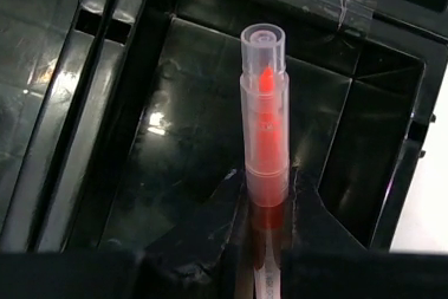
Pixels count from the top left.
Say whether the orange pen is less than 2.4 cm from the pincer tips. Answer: nope
